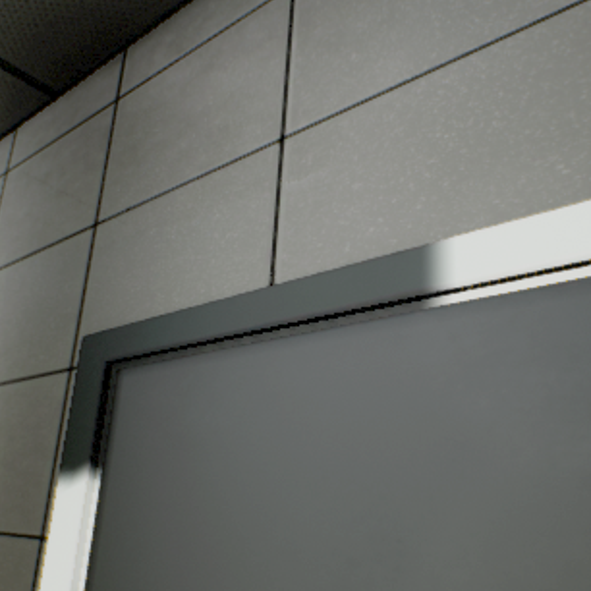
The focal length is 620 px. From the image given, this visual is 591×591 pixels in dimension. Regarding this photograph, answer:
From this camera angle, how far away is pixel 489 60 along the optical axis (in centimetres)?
122

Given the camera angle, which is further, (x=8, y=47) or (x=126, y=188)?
(x=8, y=47)

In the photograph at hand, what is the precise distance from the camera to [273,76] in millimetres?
1665

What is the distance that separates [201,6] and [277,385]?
1.36m

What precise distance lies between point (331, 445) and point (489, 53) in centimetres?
81

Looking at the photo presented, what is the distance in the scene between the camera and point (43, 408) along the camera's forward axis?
192 cm

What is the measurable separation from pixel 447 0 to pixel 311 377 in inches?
33.1

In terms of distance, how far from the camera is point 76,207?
2.19m

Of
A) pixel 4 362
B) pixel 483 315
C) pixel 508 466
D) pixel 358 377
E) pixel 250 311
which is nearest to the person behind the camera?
pixel 508 466

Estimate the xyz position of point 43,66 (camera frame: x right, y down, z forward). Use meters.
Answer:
(-0.95, -0.86, 2.41)

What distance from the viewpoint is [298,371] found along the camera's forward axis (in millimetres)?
1259

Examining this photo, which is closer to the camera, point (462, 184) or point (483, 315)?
point (483, 315)

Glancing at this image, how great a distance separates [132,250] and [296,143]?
64 cm

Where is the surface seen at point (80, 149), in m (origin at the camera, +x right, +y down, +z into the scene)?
(-0.79, -0.53, 2.32)

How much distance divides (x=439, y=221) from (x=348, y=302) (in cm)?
23

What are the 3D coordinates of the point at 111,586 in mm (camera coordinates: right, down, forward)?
(-436, 691, 1428)

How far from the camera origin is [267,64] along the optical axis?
170 cm

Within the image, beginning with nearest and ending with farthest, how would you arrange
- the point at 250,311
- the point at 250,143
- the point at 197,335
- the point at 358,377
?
the point at 358,377 < the point at 250,311 < the point at 197,335 < the point at 250,143

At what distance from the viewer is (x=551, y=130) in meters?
1.08

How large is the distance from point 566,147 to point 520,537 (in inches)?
25.1

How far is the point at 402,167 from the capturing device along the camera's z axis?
1272 millimetres

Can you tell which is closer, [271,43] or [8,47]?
[271,43]

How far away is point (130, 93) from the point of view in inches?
86.0
